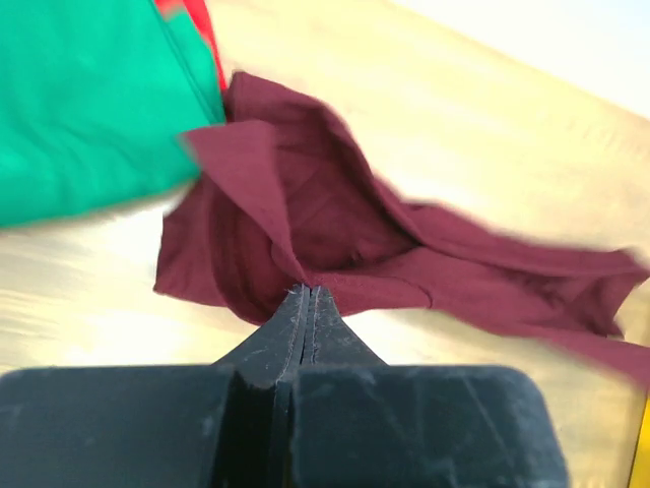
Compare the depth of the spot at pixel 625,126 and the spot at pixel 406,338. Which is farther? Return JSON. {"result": "spot at pixel 625,126"}
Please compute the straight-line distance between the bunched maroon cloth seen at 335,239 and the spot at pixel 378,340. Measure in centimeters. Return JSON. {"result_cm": 12.6}
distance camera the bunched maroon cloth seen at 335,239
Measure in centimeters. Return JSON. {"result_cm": 41.4}
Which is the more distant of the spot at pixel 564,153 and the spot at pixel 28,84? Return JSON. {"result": "spot at pixel 564,153"}
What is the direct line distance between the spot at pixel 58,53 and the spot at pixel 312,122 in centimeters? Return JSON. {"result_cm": 21.7}
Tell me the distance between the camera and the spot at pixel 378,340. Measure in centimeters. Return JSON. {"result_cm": 44.5}
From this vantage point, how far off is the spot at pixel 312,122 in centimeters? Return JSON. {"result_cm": 37.6}
